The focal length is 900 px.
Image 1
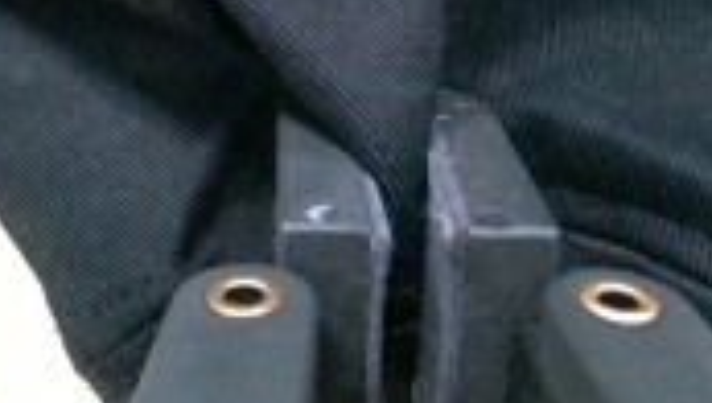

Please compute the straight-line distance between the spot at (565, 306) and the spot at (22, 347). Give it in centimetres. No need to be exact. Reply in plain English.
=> The spot at (565, 306) and the spot at (22, 347) are 14cm apart.
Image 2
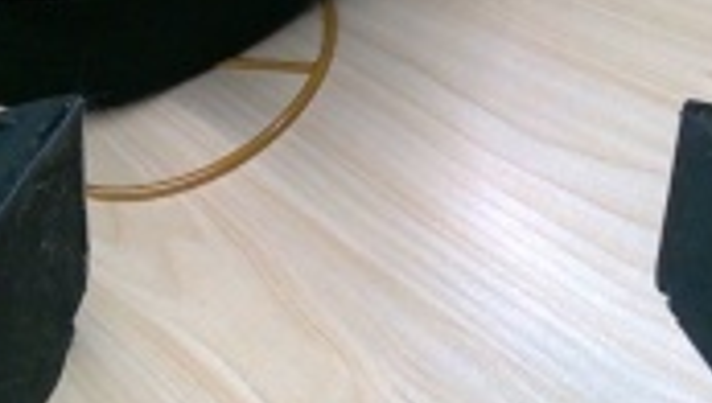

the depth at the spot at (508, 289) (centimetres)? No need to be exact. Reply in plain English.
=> The distance from the camera to the spot at (508, 289) is 31cm.
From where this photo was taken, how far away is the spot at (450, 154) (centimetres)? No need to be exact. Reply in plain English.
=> The depth of the spot at (450, 154) is 34cm.
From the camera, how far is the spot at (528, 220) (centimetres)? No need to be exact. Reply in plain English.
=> Seen from the camera, the spot at (528, 220) lies at a depth of 32cm.
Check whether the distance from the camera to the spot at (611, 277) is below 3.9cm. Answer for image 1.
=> no
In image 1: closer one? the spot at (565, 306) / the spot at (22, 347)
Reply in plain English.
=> Depth-wise, of the spot at (565, 306) and the spot at (22, 347), the nearer is the spot at (565, 306).
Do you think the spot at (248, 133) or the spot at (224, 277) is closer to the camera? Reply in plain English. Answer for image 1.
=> From the camera's viewpoint, the closer of the spot at (248, 133) and the spot at (224, 277) is the spot at (224, 277).
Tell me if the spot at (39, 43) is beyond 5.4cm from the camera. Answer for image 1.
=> yes
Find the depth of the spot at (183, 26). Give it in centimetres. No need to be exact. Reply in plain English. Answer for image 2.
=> From where the picture was taken, the spot at (183, 26) is about 36cm away.
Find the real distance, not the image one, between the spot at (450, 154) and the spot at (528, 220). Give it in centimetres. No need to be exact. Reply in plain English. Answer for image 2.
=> The real-world distance between the spot at (450, 154) and the spot at (528, 220) is approximately 4cm.
